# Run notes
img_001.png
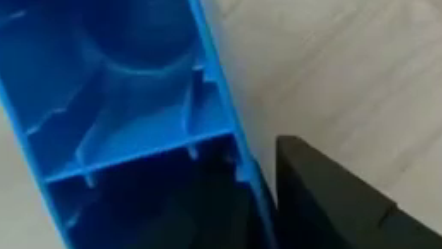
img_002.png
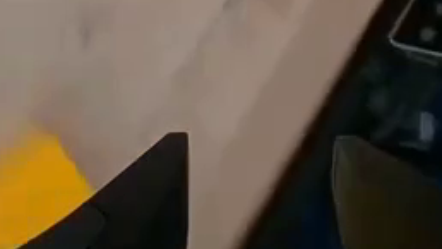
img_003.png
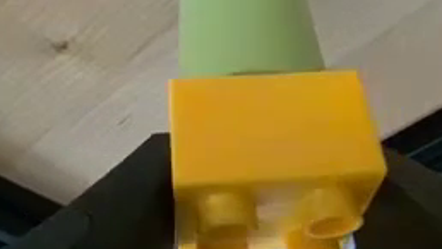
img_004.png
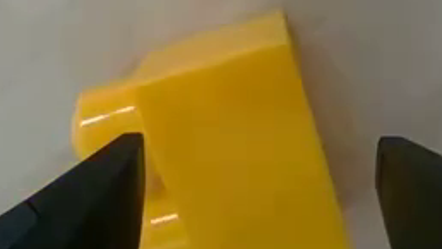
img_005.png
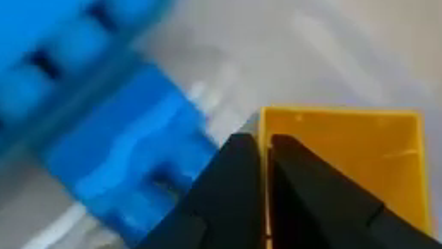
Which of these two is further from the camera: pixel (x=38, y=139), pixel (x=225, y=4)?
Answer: pixel (x=225, y=4)
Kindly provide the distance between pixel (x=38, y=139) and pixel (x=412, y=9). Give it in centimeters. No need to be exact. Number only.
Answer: 22
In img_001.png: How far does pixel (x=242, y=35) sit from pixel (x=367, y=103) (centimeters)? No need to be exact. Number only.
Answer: 4
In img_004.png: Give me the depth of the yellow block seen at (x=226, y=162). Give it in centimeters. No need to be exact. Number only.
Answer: 13
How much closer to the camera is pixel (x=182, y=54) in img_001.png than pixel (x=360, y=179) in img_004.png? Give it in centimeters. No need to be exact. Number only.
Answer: 3
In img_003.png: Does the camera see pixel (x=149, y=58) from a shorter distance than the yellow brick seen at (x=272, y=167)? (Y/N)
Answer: N.
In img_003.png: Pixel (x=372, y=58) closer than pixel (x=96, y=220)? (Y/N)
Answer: N.
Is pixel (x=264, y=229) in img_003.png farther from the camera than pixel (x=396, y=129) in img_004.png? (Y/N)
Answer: N.
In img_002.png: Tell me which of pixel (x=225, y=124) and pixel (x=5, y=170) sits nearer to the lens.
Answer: pixel (x=5, y=170)
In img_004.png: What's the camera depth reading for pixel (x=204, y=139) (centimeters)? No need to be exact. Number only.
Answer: 13
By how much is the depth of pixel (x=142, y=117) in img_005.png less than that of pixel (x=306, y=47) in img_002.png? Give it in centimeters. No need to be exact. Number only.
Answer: 7
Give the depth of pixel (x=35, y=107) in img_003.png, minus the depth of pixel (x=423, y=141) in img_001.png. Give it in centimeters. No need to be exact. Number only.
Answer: 3
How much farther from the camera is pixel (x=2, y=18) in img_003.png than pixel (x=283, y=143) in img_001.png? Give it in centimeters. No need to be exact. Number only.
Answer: 6
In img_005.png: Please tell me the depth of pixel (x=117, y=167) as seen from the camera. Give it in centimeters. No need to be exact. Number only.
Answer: 23
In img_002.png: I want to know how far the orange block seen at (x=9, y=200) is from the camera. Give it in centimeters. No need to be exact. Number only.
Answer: 20
